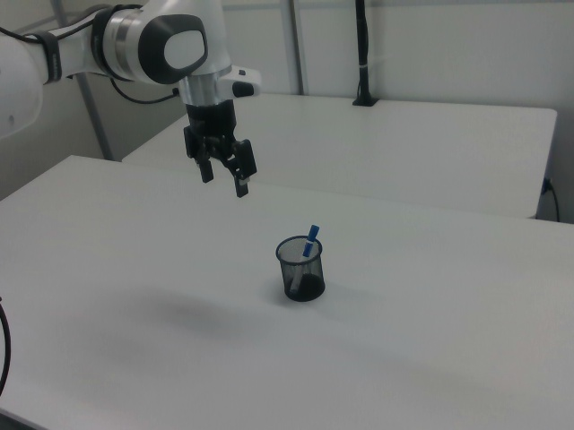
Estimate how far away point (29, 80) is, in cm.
57.3
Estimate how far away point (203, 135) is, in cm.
86.6
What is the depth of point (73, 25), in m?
0.756
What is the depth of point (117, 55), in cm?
73.1
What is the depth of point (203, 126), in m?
0.857
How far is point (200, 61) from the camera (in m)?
0.768
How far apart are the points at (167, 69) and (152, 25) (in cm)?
5.7
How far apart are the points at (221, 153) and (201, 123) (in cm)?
6.3
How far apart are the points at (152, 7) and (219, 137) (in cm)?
22.7
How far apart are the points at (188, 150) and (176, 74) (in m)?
0.233
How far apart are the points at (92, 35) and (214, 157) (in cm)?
26.7
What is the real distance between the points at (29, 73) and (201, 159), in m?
0.395
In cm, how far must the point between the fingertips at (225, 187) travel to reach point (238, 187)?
5.3
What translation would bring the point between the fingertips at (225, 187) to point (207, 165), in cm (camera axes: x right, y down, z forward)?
-3.3, -4.0, 1.2
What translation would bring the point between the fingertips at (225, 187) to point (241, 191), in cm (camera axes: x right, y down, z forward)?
3.2, 0.8, -4.3
